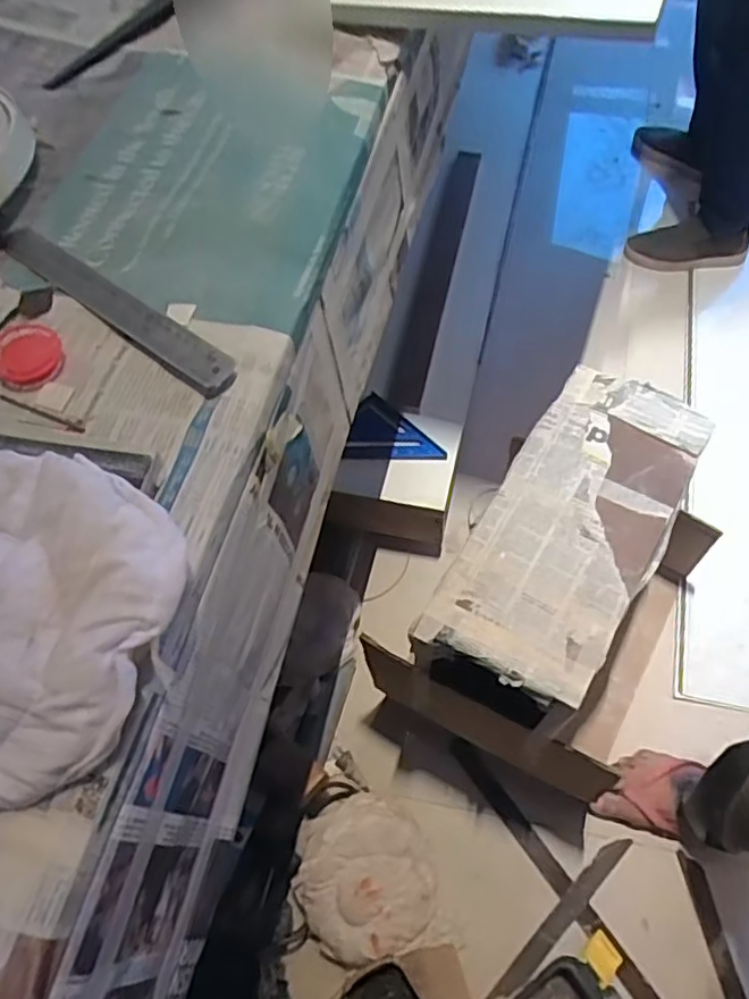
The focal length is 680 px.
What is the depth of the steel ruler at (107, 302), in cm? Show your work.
Opposite edges: (11, 233), (231, 386)
Physical span ≈ 18.8 cm
Span in the image = √((231 − 11)² + (386 − 233)²) = 268 px
Depth = focal length × physical span ÷ span in the image = 680 × 18.8 ÷ 268 = 47.7 cm
